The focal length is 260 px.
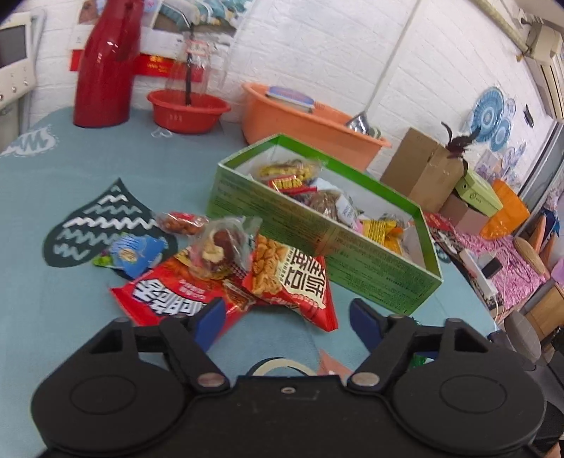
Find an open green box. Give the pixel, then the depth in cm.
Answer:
(328, 243), 26.9 cm

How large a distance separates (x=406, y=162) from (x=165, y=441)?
0.960 m

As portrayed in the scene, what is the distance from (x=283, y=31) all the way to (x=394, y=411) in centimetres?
70.8

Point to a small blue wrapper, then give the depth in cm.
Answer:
(132, 255), 18.4 cm

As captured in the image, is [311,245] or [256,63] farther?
[256,63]

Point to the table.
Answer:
(53, 197)

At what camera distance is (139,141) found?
1.262ft

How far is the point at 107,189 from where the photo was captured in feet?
0.877

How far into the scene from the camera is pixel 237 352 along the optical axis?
0.627 ft

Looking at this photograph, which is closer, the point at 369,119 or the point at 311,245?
the point at 311,245

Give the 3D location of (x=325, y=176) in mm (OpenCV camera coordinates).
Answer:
(63, -112, 442)

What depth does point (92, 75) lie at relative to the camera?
311 mm

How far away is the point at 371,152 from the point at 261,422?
55.4cm

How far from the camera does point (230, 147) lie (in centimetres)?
47.9

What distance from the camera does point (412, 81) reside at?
675mm

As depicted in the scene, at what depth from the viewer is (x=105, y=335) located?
0.072 meters

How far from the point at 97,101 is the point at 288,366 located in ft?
1.783

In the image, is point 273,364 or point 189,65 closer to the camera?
point 273,364

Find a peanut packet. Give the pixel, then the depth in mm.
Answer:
(182,223), 251 mm

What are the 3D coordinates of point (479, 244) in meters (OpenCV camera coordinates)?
(0.854, 0.013, 0.947)

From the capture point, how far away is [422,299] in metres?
0.271
